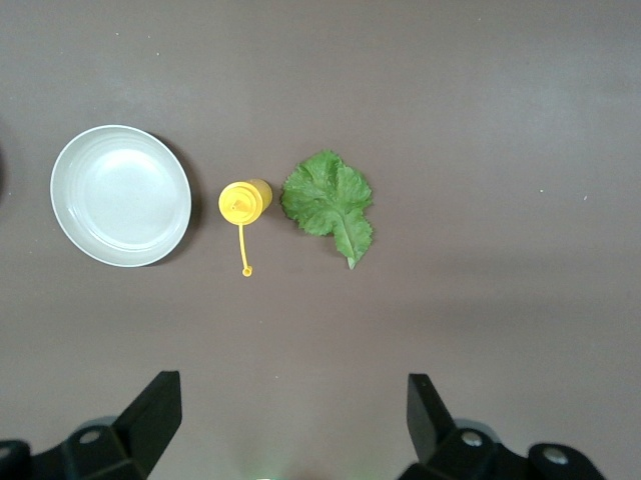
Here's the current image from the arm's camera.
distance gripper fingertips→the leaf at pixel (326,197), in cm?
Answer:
40.2
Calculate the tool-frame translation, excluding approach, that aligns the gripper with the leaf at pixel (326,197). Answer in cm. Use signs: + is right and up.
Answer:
1.9, 7.7
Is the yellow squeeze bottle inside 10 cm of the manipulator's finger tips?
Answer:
No
